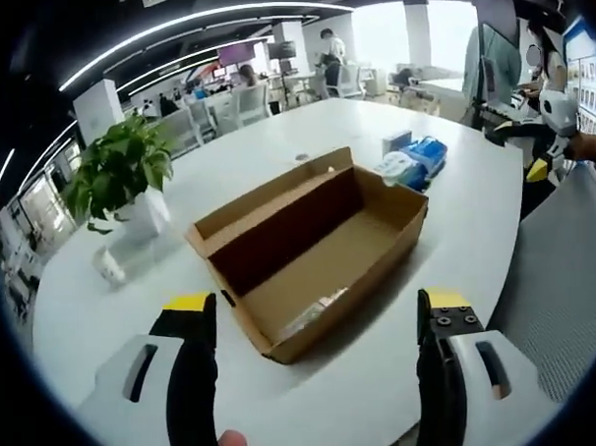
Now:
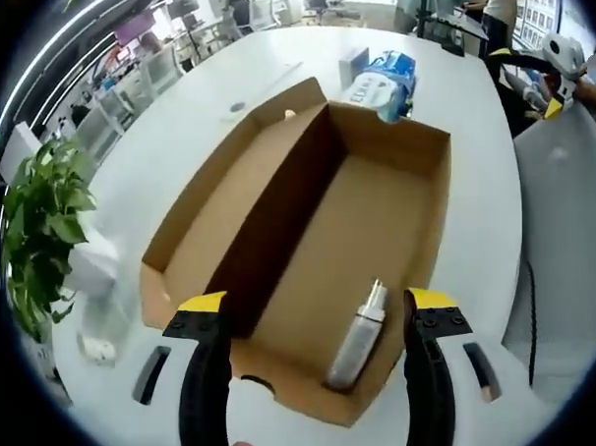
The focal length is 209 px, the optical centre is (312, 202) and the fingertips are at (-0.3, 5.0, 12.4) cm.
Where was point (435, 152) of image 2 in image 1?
[417, 213]
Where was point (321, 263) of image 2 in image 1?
[311, 266]
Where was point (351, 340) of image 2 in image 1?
[304, 315]
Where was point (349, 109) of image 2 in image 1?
[366, 173]
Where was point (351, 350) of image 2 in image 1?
[299, 319]
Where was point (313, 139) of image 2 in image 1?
[335, 188]
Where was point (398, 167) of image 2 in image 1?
[388, 221]
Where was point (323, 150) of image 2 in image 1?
[340, 198]
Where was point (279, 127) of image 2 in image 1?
[322, 176]
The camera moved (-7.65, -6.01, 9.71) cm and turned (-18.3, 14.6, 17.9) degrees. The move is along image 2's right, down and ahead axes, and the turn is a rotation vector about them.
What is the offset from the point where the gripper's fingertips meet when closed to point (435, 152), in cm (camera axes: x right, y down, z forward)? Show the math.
In image 1: (417, 213)
Lens distortion: too large to triangulate
Depth ≈ 21.4 cm
Right of the camera ≈ 14.7 cm
Down from the camera ≈ -5.9 cm
From the fingertips = (right, down, depth) − fingertips = (14.7, -5.9, 21.4) − (-0.3, 5.0, 12.4) = (15.0, -10.9, 9.0) cm
Between the fingers? no
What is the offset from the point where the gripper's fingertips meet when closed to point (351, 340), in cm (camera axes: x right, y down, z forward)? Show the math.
In image 1: (304, 315)
Lens distortion: too large to triangulate
Depth ≈ 16.0 cm
Right of the camera ≈ 3.6 cm
Down from the camera ≈ 12.8 cm
From the fingertips = (right, down, depth) − fingertips = (3.6, 12.8, 16.0) − (-0.3, 5.0, 12.4) = (3.9, 7.8, 3.6) cm
Between the fingers? no
